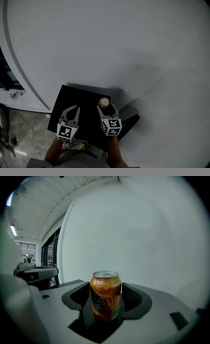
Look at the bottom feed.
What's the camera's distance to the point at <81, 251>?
0.386 m

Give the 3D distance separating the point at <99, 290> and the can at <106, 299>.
0.023 m

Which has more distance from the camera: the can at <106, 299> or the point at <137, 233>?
the point at <137, 233>

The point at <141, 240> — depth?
0.253 m

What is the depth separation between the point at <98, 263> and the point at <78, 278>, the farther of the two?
0.056 m

